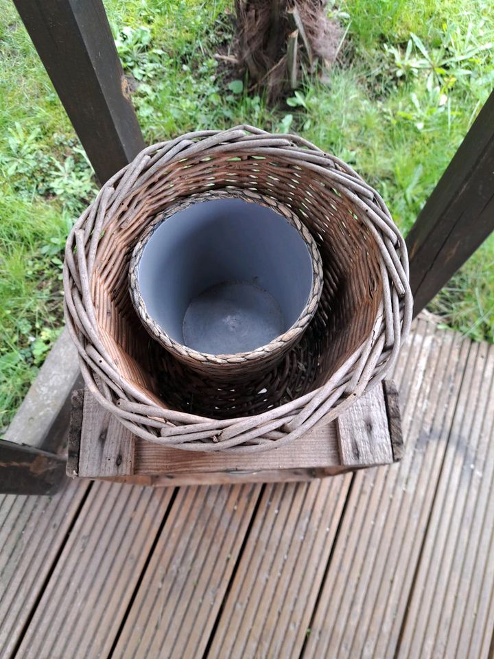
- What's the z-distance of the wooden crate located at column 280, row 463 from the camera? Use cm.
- I'd say 71.0 cm.
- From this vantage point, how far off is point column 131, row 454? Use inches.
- I'd estimate 28.1 in.
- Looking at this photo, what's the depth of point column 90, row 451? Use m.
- The depth is 0.727 m.
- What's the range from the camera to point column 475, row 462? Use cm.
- Approximately 96.5 cm.
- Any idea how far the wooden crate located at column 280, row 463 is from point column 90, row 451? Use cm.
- Roughly 21.6 cm.
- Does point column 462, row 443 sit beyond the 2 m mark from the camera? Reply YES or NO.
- NO
